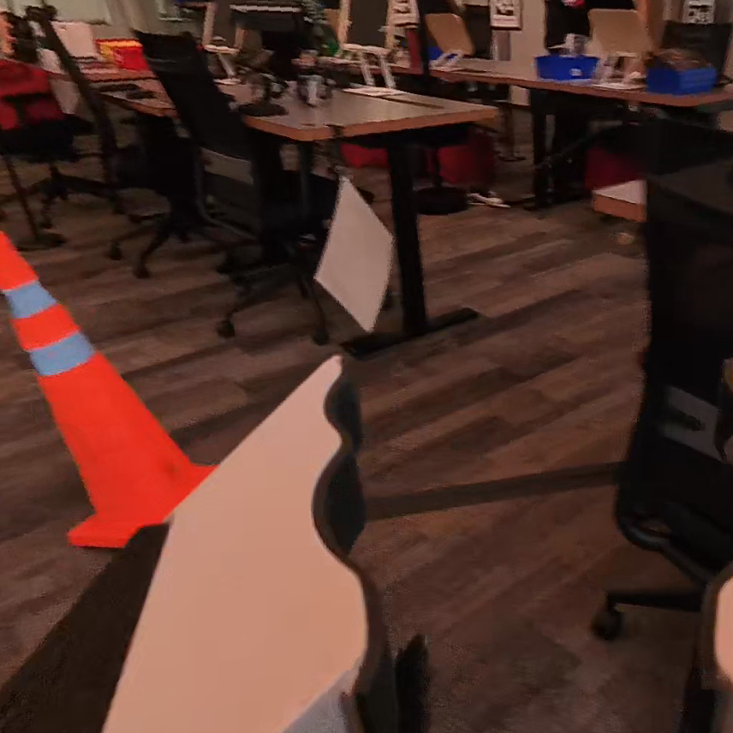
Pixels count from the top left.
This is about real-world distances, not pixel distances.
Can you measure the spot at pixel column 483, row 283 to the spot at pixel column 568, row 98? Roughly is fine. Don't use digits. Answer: One hundred forty-one centimetres
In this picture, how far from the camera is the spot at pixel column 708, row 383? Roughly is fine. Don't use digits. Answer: Eighty-seven centimetres
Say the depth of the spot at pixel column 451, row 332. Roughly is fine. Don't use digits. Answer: Two hundred seventy-seven centimetres
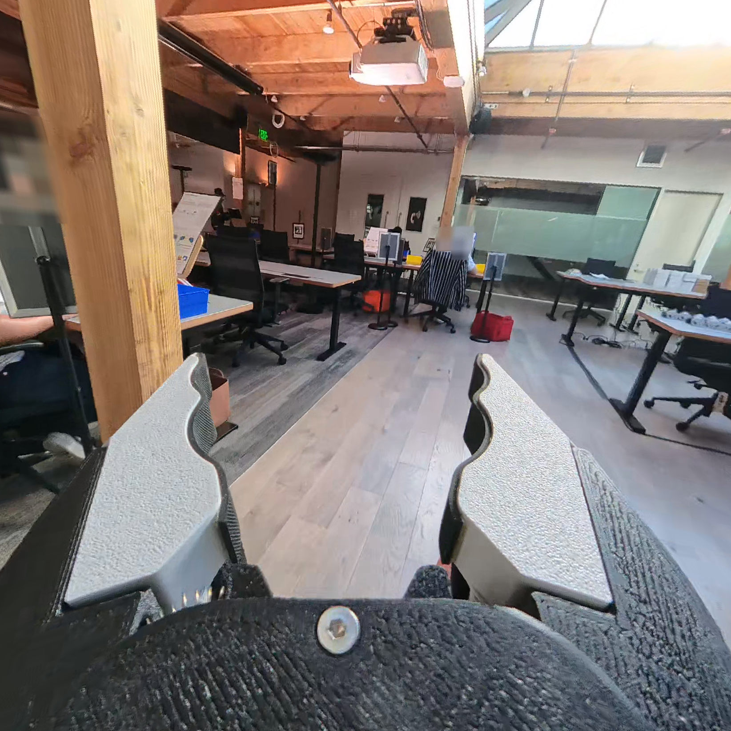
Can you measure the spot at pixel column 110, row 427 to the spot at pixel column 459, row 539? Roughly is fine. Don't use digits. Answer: One hundred sixteen centimetres
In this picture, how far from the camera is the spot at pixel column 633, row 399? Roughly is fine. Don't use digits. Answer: Two hundred eighty-nine centimetres
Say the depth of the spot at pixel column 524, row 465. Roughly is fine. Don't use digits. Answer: Eight centimetres
